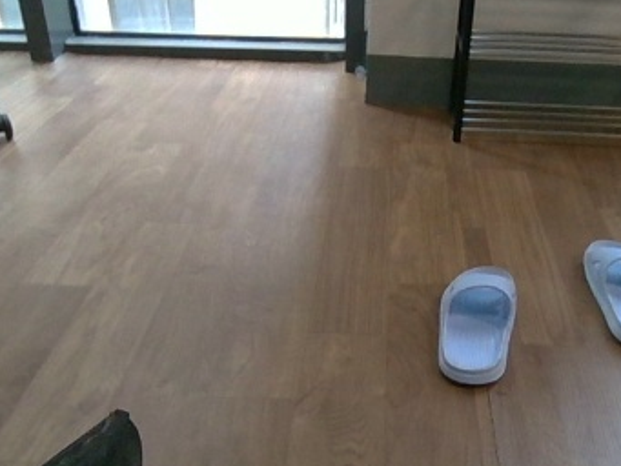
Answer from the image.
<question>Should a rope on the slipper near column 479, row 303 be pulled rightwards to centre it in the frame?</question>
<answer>no</answer>
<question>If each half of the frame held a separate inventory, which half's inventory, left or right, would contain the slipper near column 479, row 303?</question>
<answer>right</answer>
